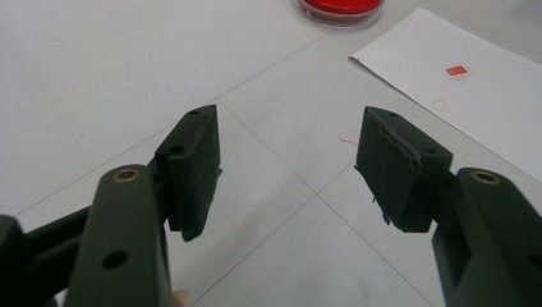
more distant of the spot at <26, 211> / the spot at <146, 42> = the spot at <146, 42>
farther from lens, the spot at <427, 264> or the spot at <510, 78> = the spot at <510, 78>
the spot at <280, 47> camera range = 21.6 cm
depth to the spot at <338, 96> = 19.1 cm
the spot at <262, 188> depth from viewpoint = 15.2 cm
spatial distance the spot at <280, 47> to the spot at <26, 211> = 18.9 cm
